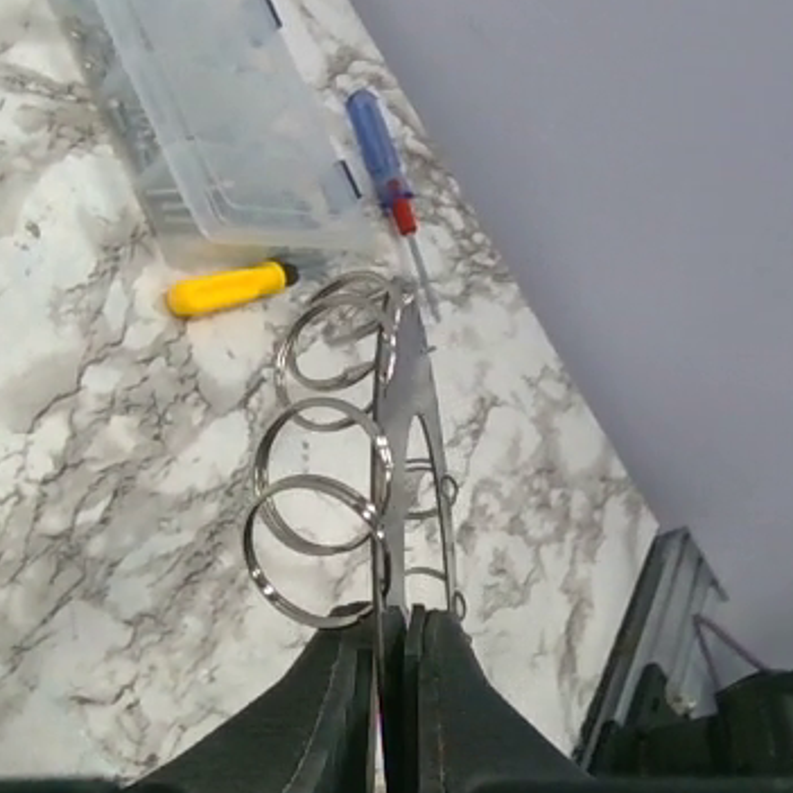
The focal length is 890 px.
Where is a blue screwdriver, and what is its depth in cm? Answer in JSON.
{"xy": [380, 157], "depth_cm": 65.1}
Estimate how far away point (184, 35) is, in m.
0.47
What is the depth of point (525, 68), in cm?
74.1
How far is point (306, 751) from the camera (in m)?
0.09
